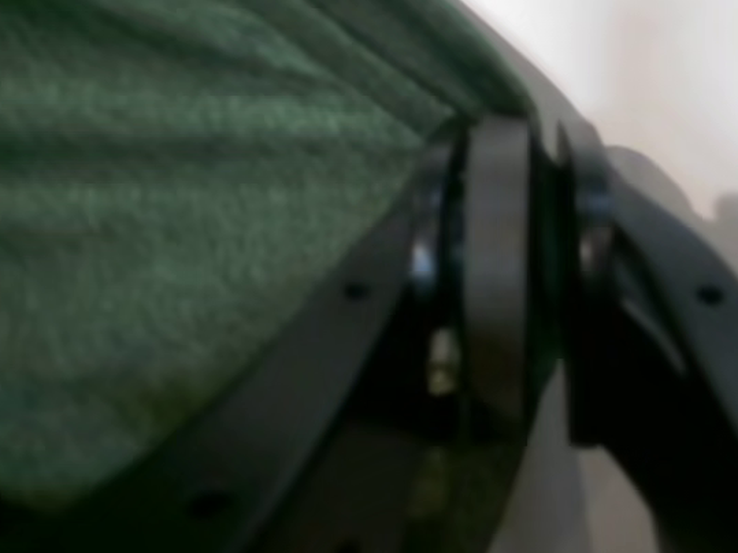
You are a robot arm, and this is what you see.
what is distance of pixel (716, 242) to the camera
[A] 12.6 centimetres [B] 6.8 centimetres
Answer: A
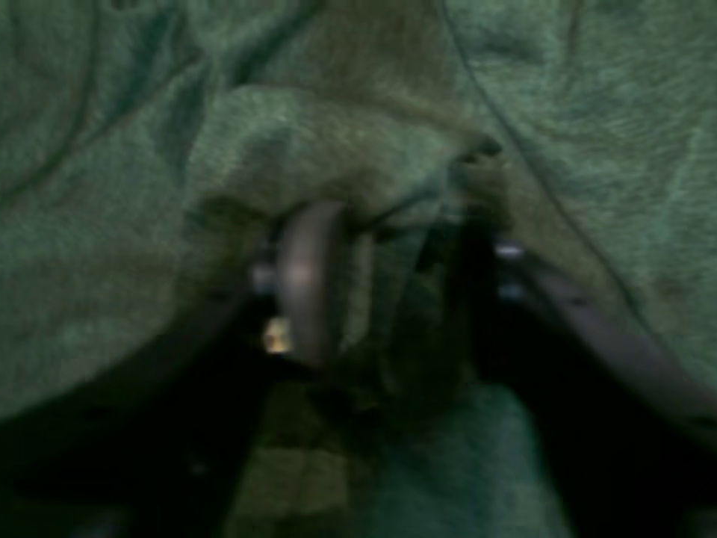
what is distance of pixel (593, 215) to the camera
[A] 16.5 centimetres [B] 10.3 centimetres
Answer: B
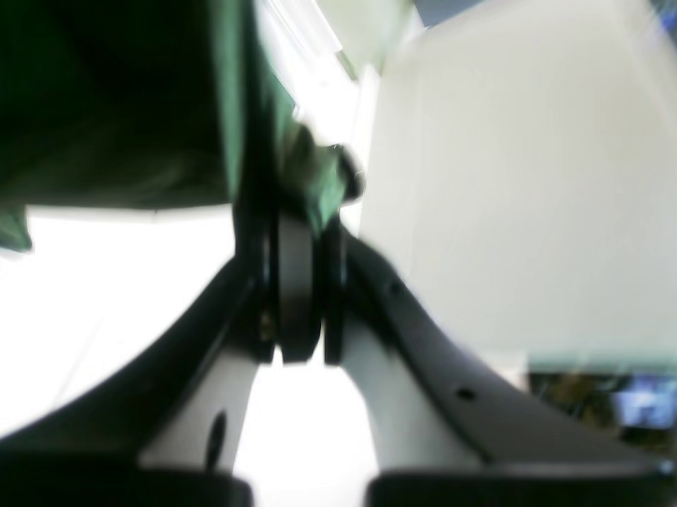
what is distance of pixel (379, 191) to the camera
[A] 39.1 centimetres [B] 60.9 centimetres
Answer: B
